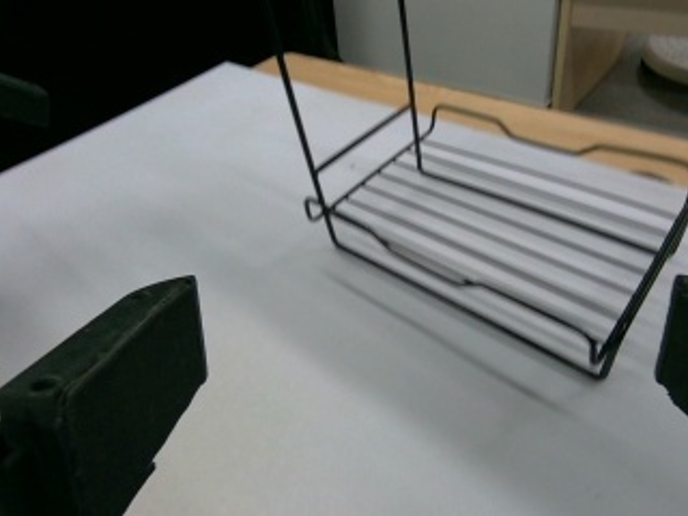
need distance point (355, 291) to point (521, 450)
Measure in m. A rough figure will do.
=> about 0.14 meters
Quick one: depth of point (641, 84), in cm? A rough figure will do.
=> about 158 centimeters
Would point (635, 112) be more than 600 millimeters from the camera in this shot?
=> yes
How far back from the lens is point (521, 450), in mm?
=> about 217 millimeters
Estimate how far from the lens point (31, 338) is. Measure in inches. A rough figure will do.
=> about 14 inches
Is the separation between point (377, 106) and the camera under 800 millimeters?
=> yes
